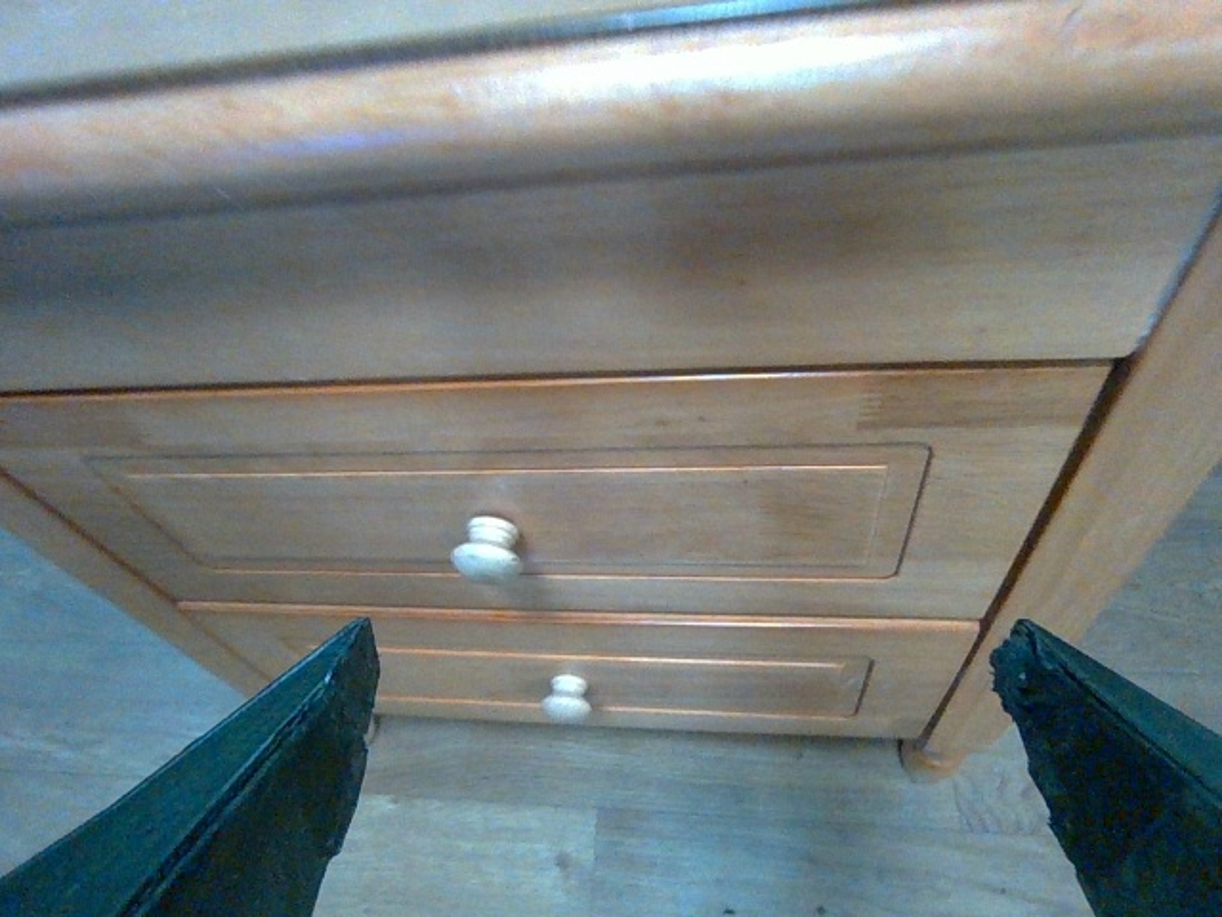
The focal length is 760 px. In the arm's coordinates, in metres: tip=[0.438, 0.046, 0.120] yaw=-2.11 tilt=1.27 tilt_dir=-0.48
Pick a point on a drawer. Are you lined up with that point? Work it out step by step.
Drawer: pixel (518, 501)
Where the gripper would land if lowered straight down: below the picture
Offset right in the picture ≈ -0.059 m
Offset up in the picture ≈ 0.115 m
Picture right, in the arm's axes = (cos(yaw), sin(yaw)) = (cos(-2.11), sin(-2.11)) = (-0.513, -0.858)
Picture up, in the arm's axes = (-sin(yaw), cos(yaw)) = (0.858, -0.513)
Move = offset right × picture right + offset up × picture up = -0.059 × (-0.513, -0.858) + 0.115 × (0.858, -0.513) = (0.129, -0.008) m
Goal = tip + move = (0.438, 0.046) + (0.129, -0.008) = (0.567, 0.038) m
Distance to move = √(0.129² + (-0.008)²) = 0.129 m
Lined up (within 0.02 m)? 0.129 ≥ 0.02, so no
